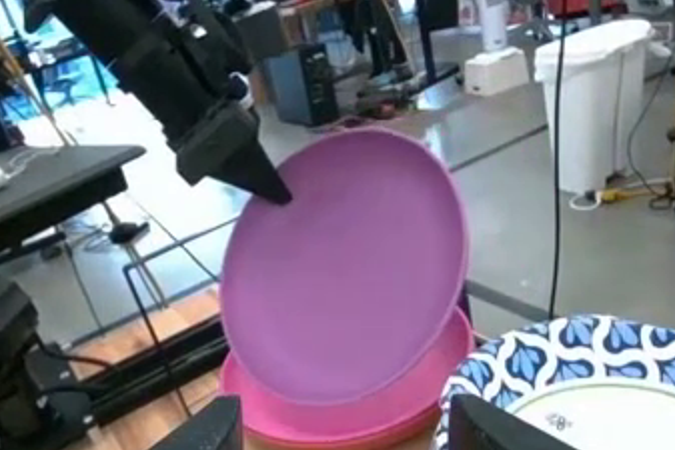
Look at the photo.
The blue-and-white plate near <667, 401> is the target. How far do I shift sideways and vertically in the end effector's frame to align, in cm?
21.5 right, 13.3 down

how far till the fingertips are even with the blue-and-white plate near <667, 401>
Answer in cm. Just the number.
24.9

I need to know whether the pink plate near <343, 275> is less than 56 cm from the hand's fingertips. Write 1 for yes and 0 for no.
1

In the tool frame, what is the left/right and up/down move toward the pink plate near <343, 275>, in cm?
2.4 right, 8.4 down

